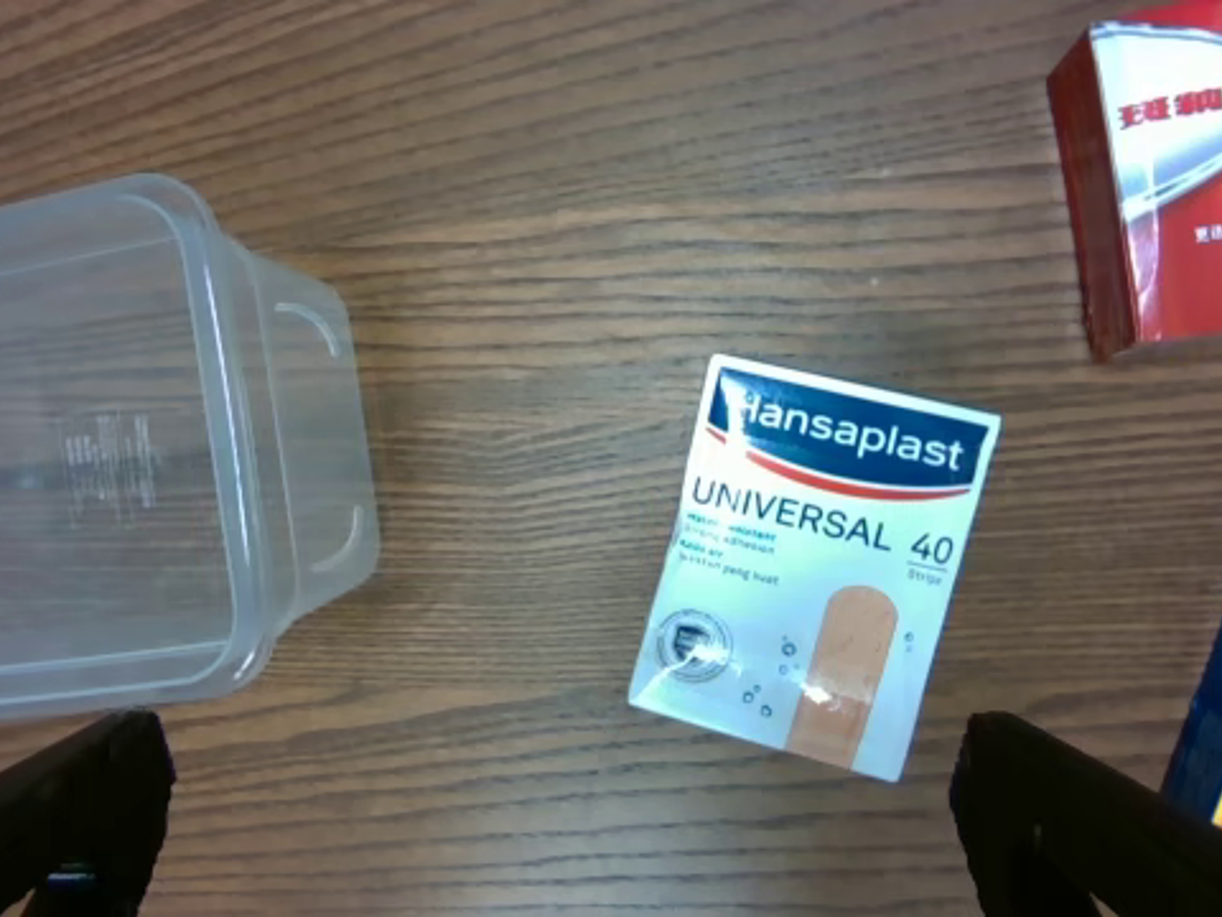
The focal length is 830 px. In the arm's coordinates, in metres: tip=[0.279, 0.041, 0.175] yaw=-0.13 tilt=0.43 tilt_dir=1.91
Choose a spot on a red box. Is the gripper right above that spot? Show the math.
Red box: at (1210, 92)
Going straight down, the gripper lands at: (664, 536)
Gap right in the image ≈ 0.141 m
Gap up in the image ≈ 0.124 m
Image right, in the arm's axes = (cos(yaw), sin(yaw)) = (cos(-0.13), sin(-0.13)) = (0.992, -0.130)
Image up, in the arm's axes = (-sin(yaw), cos(yaw)) = (0.130, 0.992)
Move = gap right × image right + gap up × image up = 0.141 × (0.992, -0.130) + 0.124 × (0.130, 0.992) = (0.156, 0.105) m
Target = tip + move = (0.279, 0.041) + (0.156, 0.105) = (0.435, 0.146) m
Distance to move = √(0.156² + 0.105²) = 0.188 m
Lined up (within 0.02 m)? 0.188 ≥ 0.02, so no
